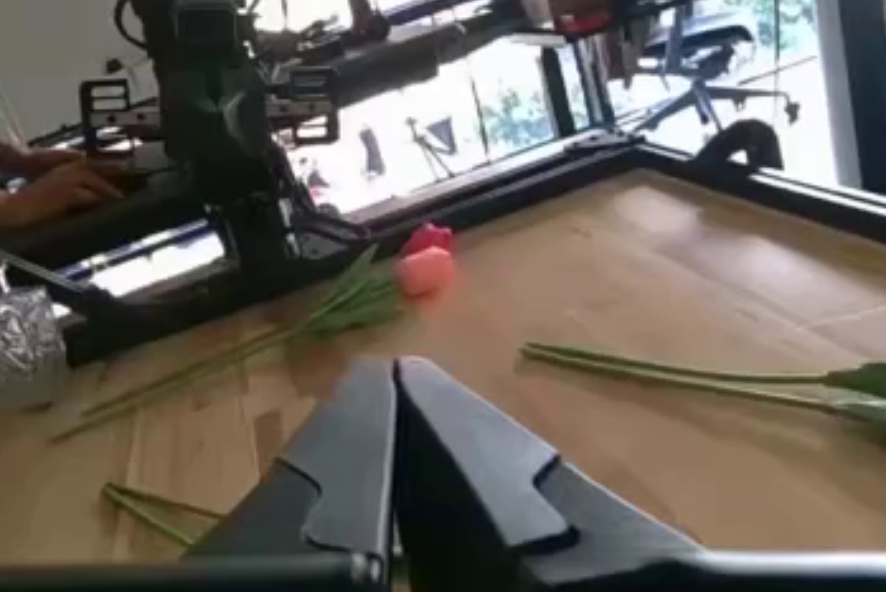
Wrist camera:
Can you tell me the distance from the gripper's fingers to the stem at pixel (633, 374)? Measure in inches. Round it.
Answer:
Around 15 in, I'd say.
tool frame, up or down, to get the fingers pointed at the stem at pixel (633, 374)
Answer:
It's down in the gripper's frame.
